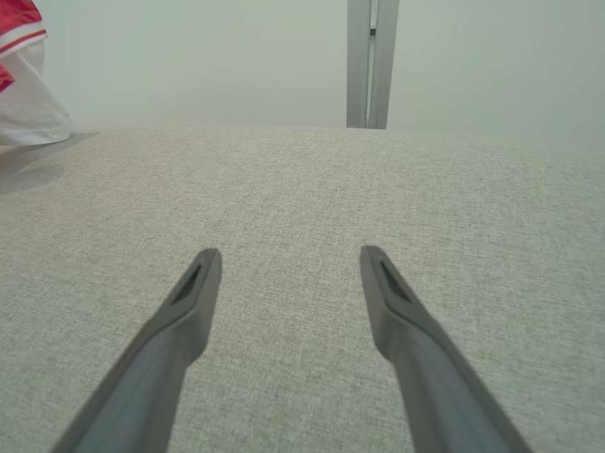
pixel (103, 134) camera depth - 39.9 centimeters
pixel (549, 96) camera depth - 55.8 centimeters
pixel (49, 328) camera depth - 17.5 centimeters
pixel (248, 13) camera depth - 60.6 centimeters
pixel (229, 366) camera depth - 15.3 centimeters
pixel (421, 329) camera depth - 7.6 centimeters
